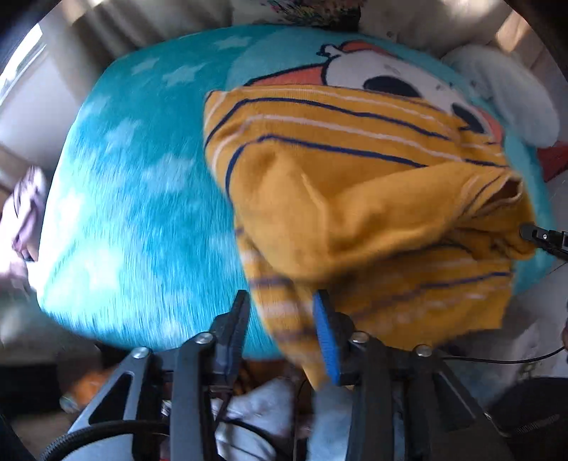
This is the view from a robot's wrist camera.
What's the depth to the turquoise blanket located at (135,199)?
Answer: 18.9 cm
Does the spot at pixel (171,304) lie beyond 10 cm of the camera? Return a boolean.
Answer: True
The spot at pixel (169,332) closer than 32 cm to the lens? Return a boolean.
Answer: True
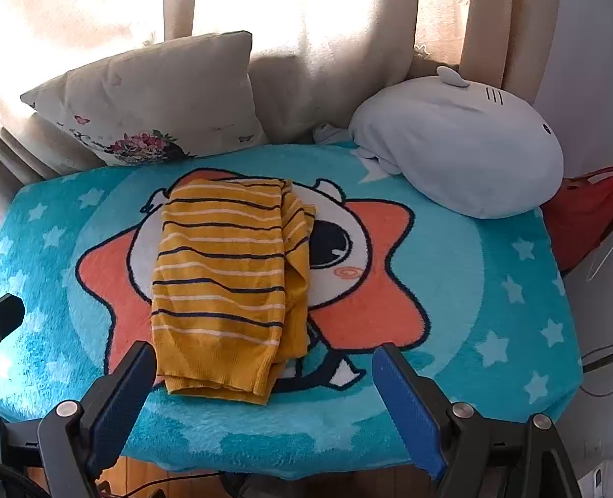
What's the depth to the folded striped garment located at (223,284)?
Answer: 34.5 cm
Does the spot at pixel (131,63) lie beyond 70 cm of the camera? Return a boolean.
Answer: False
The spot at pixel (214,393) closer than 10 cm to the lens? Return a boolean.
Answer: False
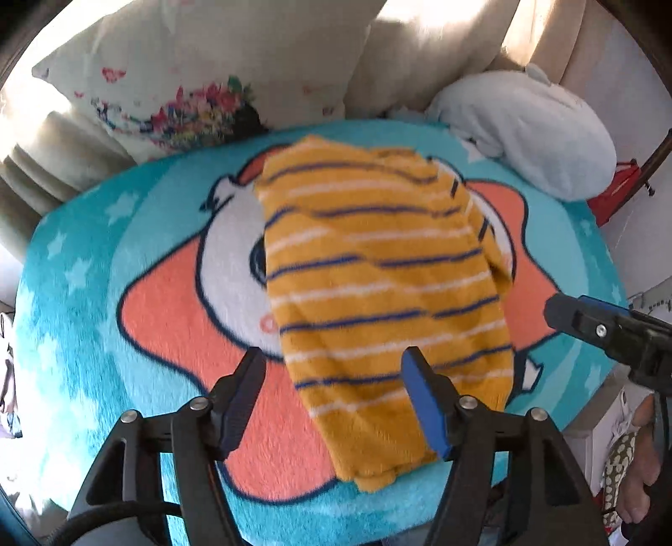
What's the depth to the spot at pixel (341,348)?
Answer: 16.8 cm
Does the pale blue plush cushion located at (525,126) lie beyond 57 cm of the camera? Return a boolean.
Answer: False
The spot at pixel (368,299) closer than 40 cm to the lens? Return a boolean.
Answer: True
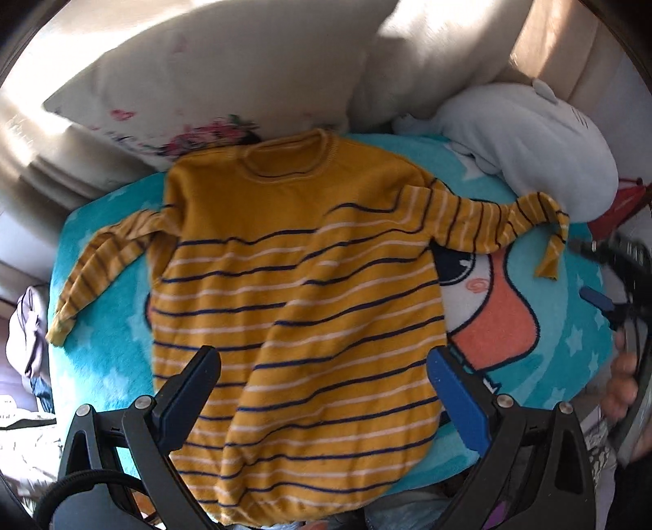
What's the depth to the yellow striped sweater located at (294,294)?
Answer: 24.0 cm
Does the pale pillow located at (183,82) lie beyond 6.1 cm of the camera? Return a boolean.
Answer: True
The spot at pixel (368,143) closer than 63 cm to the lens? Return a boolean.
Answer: True
